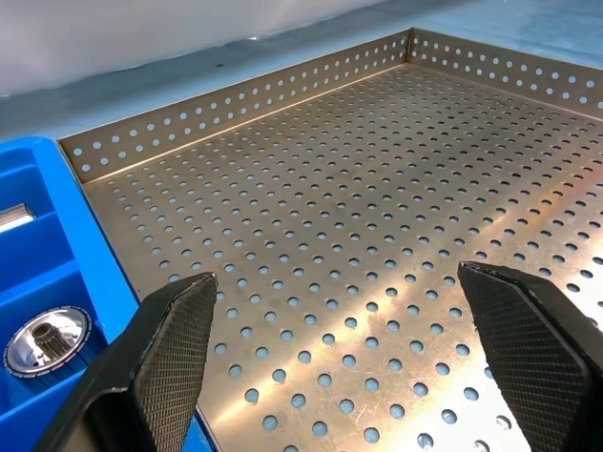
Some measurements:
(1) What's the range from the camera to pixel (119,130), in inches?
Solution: It's roughly 13.2 inches from the lens.
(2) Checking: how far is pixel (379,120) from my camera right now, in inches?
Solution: Looks like 15.3 inches.
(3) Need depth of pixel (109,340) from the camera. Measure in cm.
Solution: I'd estimate 13.8 centimeters.
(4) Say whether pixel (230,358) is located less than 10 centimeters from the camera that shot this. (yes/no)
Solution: no
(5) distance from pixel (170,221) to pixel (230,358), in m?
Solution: Straight line: 0.135 meters.
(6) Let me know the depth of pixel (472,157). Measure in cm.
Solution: Its depth is about 32.9 centimeters.
